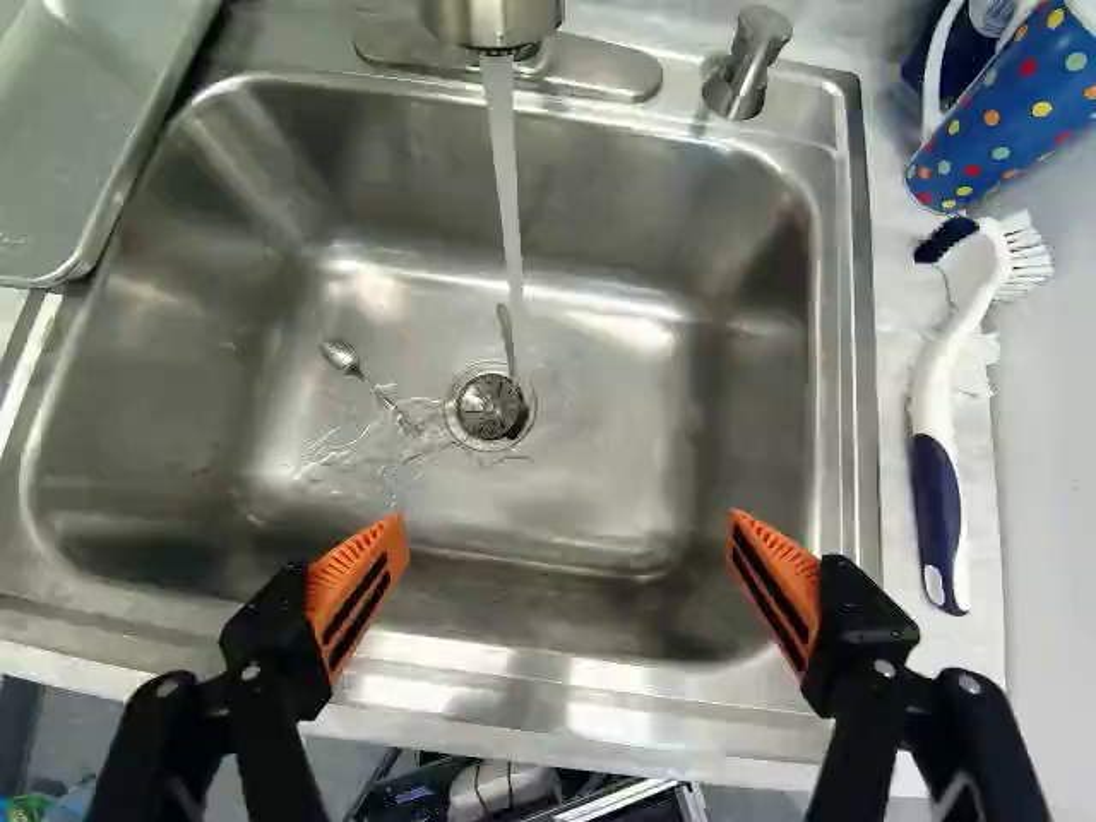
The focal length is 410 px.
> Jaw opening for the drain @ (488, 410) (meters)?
0.108 meters.
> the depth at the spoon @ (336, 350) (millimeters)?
495 millimeters.
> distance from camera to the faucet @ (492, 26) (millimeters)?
136 millimeters.
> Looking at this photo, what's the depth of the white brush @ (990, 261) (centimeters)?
27.8 centimeters.
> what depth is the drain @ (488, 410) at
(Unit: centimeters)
51.1 centimeters.
